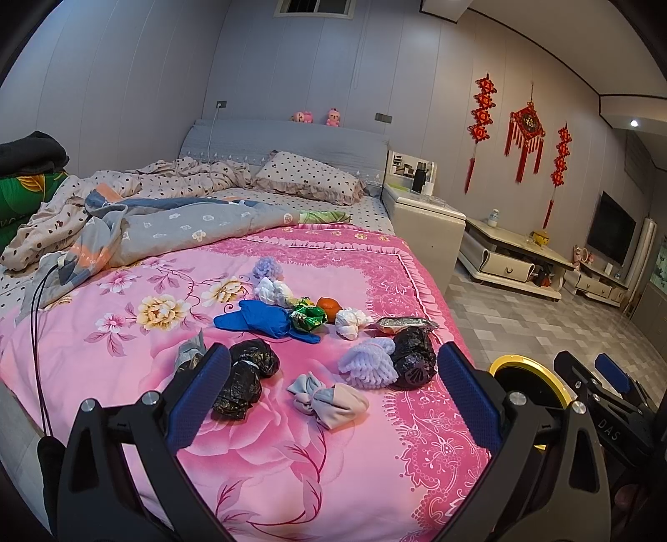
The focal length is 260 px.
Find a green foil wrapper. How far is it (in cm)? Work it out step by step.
Pixel: (309, 317)
Edge pixels: (293, 325), (322, 309)
Span in pixels = √((322 − 293)² + (325 − 309)²) = 33 px
True span ≈ 5.4 cm
Distance = focal length × true span / span in pixels = 260 × 5.4 / 33 = 42.5 cm
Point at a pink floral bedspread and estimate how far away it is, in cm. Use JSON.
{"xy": [394, 473], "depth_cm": 18.7}
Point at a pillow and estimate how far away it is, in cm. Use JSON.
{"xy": [288, 174], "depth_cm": 176.0}
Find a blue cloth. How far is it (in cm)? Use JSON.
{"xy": [255, 315], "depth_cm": 40.2}
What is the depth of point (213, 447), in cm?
18.9
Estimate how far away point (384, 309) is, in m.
0.505
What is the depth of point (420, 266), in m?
0.748
